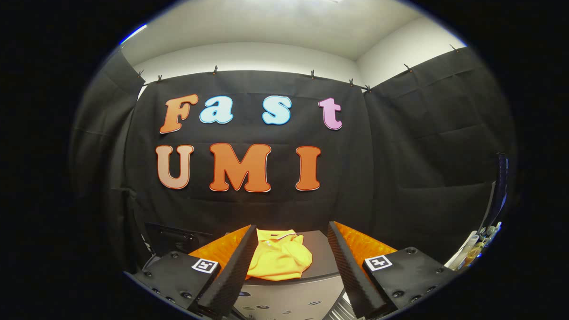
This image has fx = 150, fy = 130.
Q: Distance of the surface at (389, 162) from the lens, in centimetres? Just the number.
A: 97.1
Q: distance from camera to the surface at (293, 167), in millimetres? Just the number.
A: 986
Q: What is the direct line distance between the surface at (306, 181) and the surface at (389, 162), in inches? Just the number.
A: 26.5
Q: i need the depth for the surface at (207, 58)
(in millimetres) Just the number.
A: 1252
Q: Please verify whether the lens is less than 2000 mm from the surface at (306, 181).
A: yes
